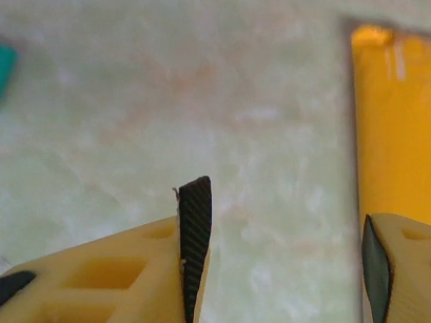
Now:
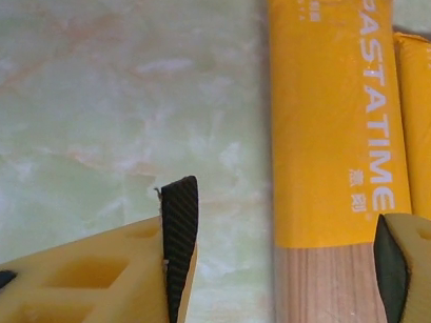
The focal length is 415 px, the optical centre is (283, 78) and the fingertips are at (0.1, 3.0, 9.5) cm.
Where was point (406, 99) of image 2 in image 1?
out of view
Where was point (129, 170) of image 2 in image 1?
[225, 214]
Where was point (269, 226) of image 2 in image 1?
[352, 270]
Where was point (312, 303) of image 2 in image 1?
out of view
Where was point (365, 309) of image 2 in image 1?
out of view
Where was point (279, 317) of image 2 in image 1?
out of view
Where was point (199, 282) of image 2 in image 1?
[287, 322]
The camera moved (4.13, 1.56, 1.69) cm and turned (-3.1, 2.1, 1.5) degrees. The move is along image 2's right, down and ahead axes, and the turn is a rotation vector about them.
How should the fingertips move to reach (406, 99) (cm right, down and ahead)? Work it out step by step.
In image 1: out of view, so can't triangulate
Depth ≈ 25.9 cm
Right of the camera = (x - centre x) * depth / focal length = (406 - 283) * 25.9 / 415 = 7.7 cm
Down from the camera = (y - centre y) * depth / focal length = (99 - 78) * 25.9 / 415 = 1.3 cm
Offset = (right, down, depth) - fingertips = (7.7, 1.3, 25.9) - (0.1, 3.0, 9.5) = (7.6, -1.7, 16.4) cm
Between the fingers? no
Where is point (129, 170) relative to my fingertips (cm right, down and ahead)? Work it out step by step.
In image 1: (225, 214)
Lens distortion: small
Without the rotation = (225, 214) rotated by (3.1, -2.1, -1.5) degrees = (214, 192)
Disparity in x = 214 - 129 = 85 px
Pixels from centre = 214 - 283 = -69 px
Depth = (focal length * move right - pixels from centre * move ahead) / disparity = (415 * 4.13 - (-69) * 1.69) / 85 = (1713.95 - (-116.61)) / 85 = 1830.56 / 85 = 21.5 cm
Right of the camera = (x - centre x) * depth / focal length = (129 - 283) * 21.5 / 415 = -8.0 cm
Down from the camera = (y - centre y) * depth / focal length = (170 - 78) * 21.5 / 415 = 4.8 cm
Offset = (right, down, depth) - fingertips = (-8.0, 4.8, 21.5) - (0.1, 3.0, 9.5) = (-8.1, 1.8, 12.0) cm
Between the fingers? no
